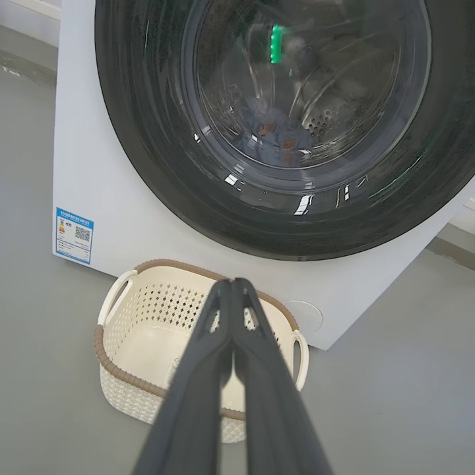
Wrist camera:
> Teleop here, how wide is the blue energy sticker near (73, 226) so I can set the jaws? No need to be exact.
7 cm
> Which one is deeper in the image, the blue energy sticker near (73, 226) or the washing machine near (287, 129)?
The blue energy sticker
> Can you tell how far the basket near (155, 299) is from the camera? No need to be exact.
55 cm
